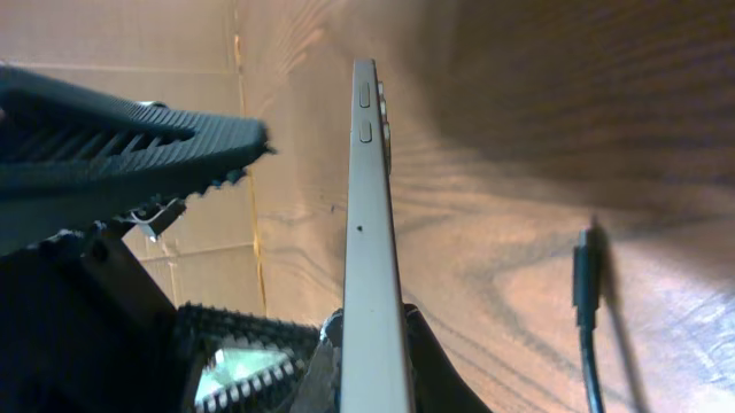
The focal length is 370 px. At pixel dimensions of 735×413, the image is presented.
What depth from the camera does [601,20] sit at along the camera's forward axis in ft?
0.430

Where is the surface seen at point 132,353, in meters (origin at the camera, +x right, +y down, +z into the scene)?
(-0.090, 0.058, 0.143)

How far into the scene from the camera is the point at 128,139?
9.0 cm

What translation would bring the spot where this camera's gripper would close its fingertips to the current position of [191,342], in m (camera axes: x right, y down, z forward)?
(-0.070, 0.022, 0.056)

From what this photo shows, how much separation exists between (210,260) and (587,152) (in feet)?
2.538

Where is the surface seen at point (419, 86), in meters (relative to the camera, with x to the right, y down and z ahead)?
(0.035, -0.074, 0.232)

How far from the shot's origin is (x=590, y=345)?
0.435 feet

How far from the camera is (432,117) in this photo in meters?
0.223

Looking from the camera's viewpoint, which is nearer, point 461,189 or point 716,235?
point 716,235

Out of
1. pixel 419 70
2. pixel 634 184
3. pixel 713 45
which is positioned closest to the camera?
pixel 713 45

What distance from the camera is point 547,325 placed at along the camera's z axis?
164mm

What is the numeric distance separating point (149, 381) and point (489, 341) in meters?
0.160

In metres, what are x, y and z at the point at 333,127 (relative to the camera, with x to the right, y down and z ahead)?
(-0.030, -0.075, 0.363)

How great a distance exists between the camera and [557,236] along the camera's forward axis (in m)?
0.155

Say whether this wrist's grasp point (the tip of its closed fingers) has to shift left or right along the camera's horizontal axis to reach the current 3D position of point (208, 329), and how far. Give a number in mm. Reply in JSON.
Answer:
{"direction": "left", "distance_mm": 65}

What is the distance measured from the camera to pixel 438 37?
0.695 feet

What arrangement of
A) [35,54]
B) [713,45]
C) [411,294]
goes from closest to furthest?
[713,45]
[411,294]
[35,54]

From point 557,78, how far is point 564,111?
14 millimetres

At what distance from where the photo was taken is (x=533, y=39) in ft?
0.512

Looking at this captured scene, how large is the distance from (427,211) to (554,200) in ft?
0.301

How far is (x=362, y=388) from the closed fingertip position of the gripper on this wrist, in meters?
0.035

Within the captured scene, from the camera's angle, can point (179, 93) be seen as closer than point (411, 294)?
No

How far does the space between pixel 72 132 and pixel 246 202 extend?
0.745 metres

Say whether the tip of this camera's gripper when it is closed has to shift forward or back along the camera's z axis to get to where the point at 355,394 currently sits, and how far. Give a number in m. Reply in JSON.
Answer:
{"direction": "back", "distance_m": 0.037}

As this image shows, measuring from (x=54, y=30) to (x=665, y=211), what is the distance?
2.983 ft

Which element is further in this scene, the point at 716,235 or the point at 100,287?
the point at 100,287

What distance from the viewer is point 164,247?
0.750 metres
